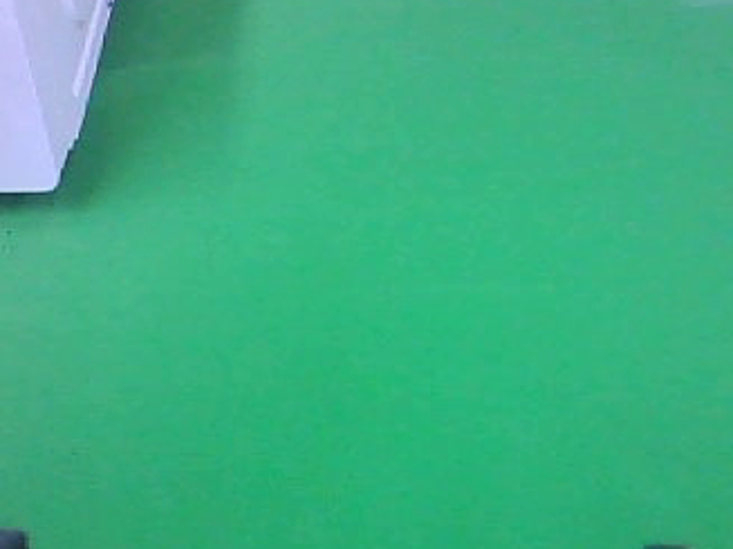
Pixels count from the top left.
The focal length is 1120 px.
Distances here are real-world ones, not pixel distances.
Kindly provide the distance between point x=373, y=184 and point x=166, y=375. Answer: Around 6 in.
Tell me how far it is between point x=142, y=249 and point x=599, y=256. Answer: Around 8 in.
What's the additional depth of point x=644, y=319 compared with point x=39, y=491? Answer: Around 3 in.
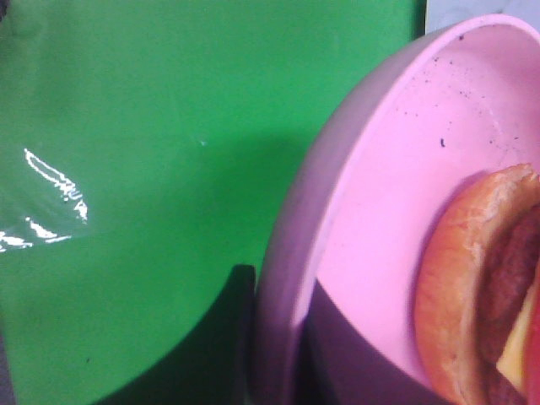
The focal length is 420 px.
Kindly provide the distance between point x=374, y=265 and point x=318, y=364. Answer: Around 3 in.
Tell me how far it is between point x=9, y=41 and point x=407, y=178. Answer: Around 8 in.
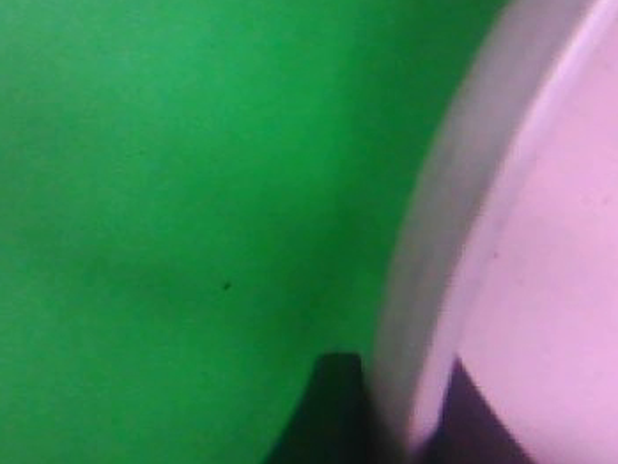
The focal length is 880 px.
Kindly provide the distance between point x=236, y=457 and point x=608, y=250. Answer: Around 5 in.
Tell me how far it is between point x=181, y=91 and point x=167, y=425. Answer: Around 3 in.
